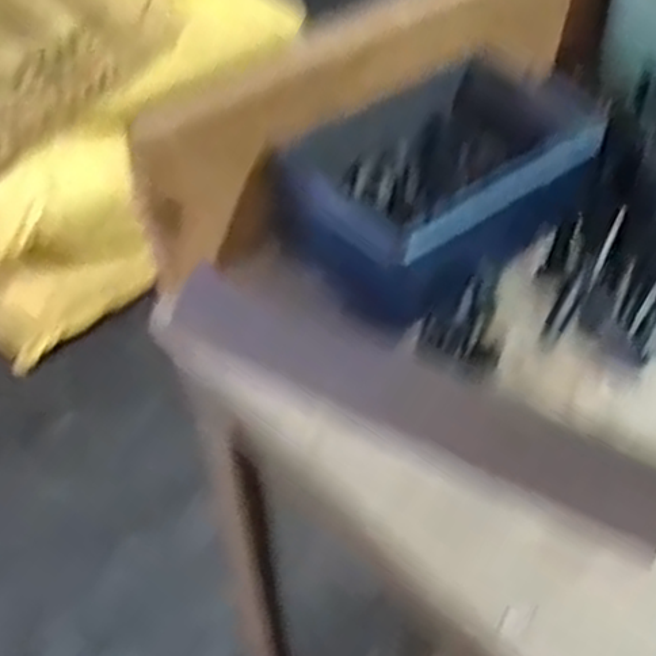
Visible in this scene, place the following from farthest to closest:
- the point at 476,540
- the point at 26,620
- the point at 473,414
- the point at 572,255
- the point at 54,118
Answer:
1. the point at 54,118
2. the point at 26,620
3. the point at 572,255
4. the point at 473,414
5. the point at 476,540

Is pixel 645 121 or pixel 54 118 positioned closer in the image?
pixel 645 121

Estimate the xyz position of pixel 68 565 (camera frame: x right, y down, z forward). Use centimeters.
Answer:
(-34.0, 31.2, 134.1)

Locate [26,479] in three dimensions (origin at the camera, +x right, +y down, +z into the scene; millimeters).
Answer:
(-428, 214, 1452)

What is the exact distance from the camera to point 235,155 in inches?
19.26

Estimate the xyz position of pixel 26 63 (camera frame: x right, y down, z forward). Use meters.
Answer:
(-0.423, -0.373, 1.431)

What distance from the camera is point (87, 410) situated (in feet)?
4.959

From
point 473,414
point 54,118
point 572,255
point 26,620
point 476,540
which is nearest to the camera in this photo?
point 476,540

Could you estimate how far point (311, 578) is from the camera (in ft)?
3.780

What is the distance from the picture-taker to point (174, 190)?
0.473 meters

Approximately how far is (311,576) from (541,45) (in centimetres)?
72.5

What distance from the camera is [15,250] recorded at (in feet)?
5.022

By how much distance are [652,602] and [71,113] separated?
1306 mm

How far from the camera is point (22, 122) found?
1476 millimetres

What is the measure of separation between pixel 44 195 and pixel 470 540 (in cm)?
125.0

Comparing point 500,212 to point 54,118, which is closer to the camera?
point 500,212

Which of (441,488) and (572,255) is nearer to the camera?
(441,488)

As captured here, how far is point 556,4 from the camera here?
1.933 feet

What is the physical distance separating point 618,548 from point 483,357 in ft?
0.360

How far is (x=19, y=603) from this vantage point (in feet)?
4.347

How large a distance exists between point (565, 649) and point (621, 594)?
0.106ft

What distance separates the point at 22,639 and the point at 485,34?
102.7 centimetres

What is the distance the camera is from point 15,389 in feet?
5.118
